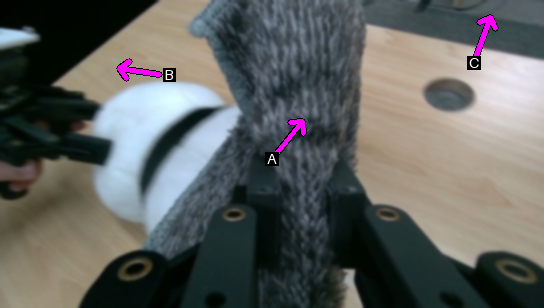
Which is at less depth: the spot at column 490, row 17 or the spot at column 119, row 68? spot at column 119, row 68
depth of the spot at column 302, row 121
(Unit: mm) 81
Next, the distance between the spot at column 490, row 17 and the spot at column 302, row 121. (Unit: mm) 1616
